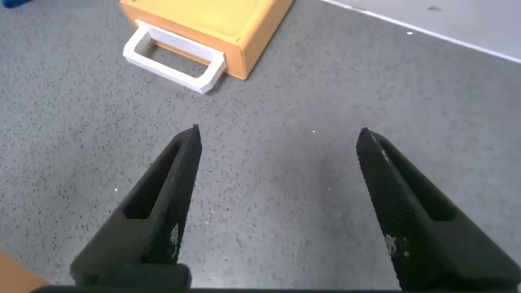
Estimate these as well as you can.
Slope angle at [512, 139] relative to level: 0°
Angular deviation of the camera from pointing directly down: 21°
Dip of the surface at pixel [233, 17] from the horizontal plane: 3°
